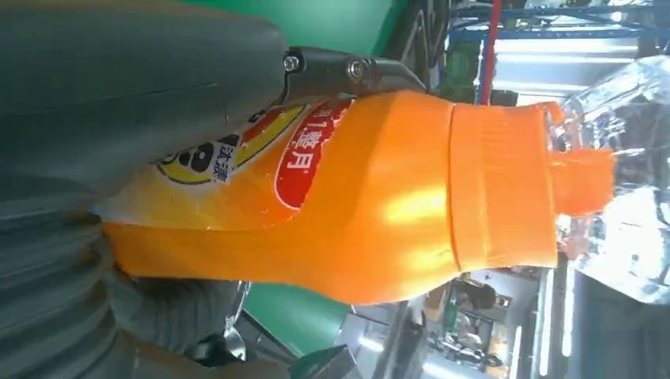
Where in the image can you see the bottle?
[379,197]

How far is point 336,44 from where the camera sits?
517mm
